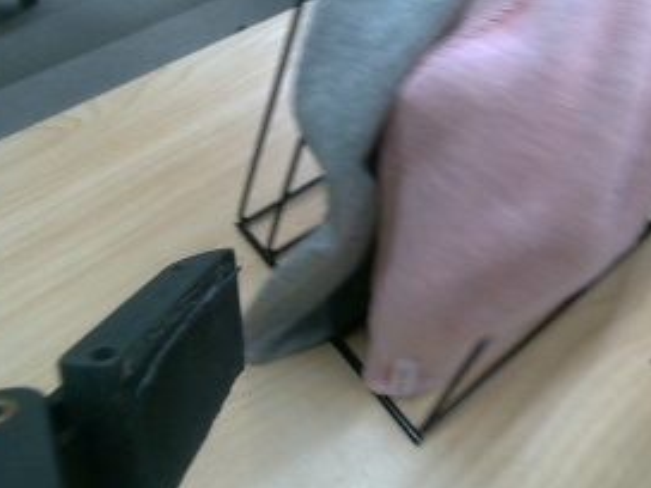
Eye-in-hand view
How far into the scene is point (611, 242), counting from the camera, in cm? A rough figure will do.
Answer: About 13 cm.
In this photo, does the pink cloth at (537, 161) lie less than 30 cm from the point the shot was taken from?
Answer: Yes.
Judging from the image, how far is the pink cloth at (537, 161) from the rack at (417, 417), in cm? A rough figure will do.
Answer: About 15 cm.
What's the camera depth reading for the rack at (417, 417), in cm? A rough figure will do.
Answer: About 24 cm.
How far into the scene is point (233, 111), counting from the camera, in cm? A rough figure will do.
Answer: About 37 cm.
How much distance separates the camera from point (374, 233), in cm? A rough figure will do.
Answer: About 19 cm.
What's the depth of point (451, 87) in this frame, in cm? A rough figure will do.
Answer: About 14 cm.
Find the depth of point (266, 49). Give it in cm. A rough figure will do.
Answer: About 41 cm.
